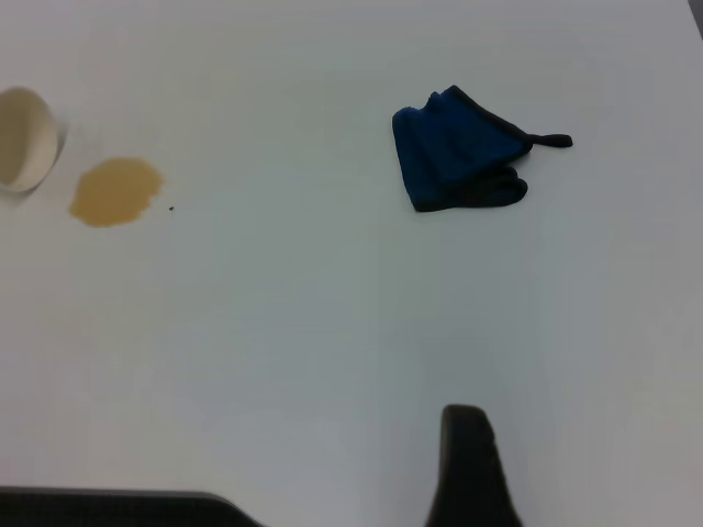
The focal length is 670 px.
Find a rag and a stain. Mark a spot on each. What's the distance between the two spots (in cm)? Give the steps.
Rag: pixel (456, 165), depth ≈ 59.5 cm
Stain: pixel (115, 192), depth ≈ 61.1 cm
Difference across the image ≈ 30.8 cm
Depth difference = 61.1 − 59.5 = 1.6 cm
Total distance = √(difference across the image² + depth difference²) = √(30.8² + 1.6²) = 30.8 cm
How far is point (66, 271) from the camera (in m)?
0.566
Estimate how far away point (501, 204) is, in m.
0.584
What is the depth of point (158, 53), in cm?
71.4
